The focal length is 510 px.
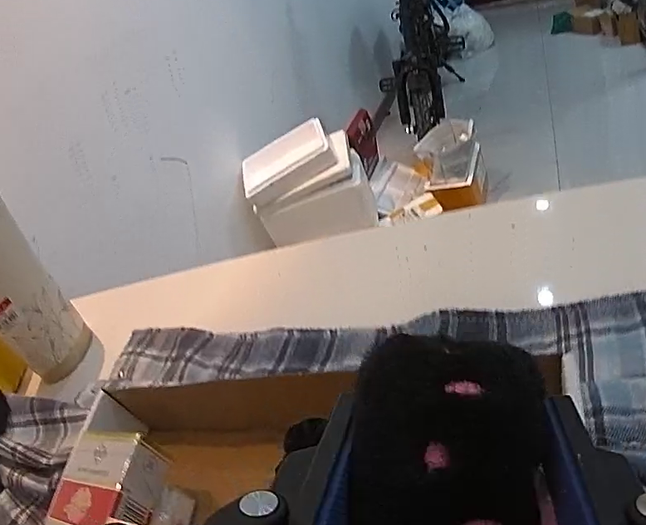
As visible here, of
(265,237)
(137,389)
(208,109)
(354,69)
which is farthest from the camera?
(354,69)

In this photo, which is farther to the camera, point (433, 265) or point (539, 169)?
point (539, 169)

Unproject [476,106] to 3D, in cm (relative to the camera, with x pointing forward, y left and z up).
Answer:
(215.2, -66.5, 70.9)

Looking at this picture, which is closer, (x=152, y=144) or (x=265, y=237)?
(x=152, y=144)

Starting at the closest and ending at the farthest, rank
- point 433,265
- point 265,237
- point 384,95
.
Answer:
point 433,265, point 265,237, point 384,95

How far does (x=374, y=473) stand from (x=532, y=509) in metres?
0.031

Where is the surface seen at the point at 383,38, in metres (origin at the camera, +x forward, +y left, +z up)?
(2.525, -0.272, 1.188)

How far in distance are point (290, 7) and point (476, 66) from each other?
127.4 centimetres

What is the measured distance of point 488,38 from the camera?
101.97 inches

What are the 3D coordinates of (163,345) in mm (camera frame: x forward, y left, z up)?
(352, 116, -57)

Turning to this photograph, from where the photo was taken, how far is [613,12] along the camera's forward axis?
2.160 m

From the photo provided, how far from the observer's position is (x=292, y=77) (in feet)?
5.580

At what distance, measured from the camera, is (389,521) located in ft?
0.276

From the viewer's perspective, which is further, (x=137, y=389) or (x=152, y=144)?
(x=152, y=144)

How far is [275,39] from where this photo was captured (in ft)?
5.289

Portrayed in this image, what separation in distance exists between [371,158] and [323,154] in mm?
436

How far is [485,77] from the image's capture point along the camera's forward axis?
7.737 ft

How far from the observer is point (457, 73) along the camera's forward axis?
245.7cm

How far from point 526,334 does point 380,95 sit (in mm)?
2344

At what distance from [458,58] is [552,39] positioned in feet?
1.849

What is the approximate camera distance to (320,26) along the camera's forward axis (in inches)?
75.01

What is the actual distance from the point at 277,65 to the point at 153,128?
651 mm

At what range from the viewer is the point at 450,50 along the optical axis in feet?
8.405
